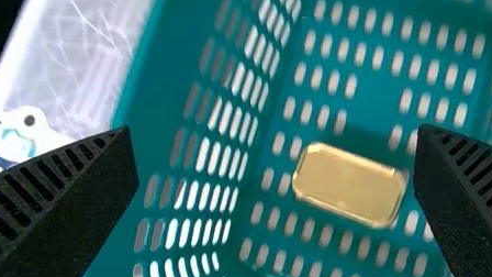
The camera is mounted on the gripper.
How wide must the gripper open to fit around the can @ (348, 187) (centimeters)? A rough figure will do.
5
